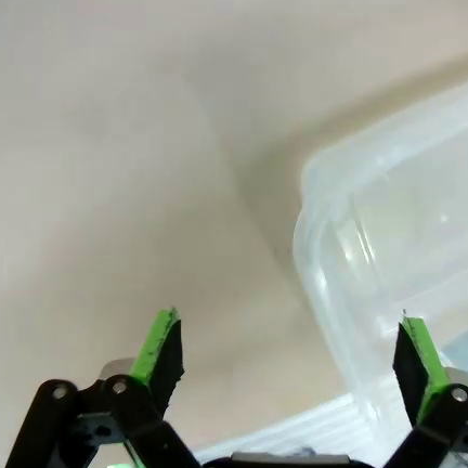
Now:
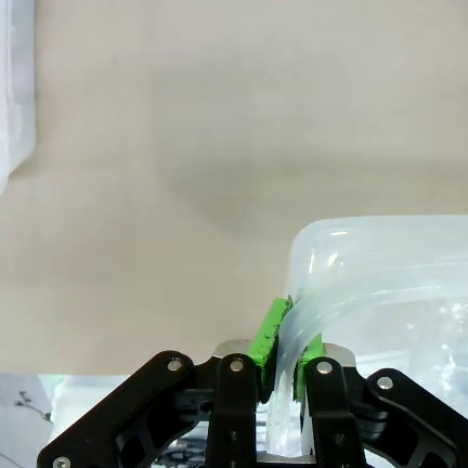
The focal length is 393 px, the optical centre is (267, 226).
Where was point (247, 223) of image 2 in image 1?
[30, 331]
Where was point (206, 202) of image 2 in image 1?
out of view
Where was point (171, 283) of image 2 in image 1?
[14, 400]
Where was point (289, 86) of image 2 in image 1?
out of view
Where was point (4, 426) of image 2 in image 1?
out of view
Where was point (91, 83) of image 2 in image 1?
out of view
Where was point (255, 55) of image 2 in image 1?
out of view
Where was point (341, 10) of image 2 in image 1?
out of view
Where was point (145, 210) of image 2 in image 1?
out of view
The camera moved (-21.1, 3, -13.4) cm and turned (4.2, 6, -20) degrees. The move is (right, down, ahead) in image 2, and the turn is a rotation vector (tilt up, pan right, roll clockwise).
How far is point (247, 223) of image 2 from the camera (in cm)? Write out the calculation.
In image 1: (30, 331)
Lens distortion: too large to triangulate
Estimated depth ≈ 36.8 cm
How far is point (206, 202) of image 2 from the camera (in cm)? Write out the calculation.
In image 1: out of view, so can't triangulate
Estimated depth ≈ 35.7 cm
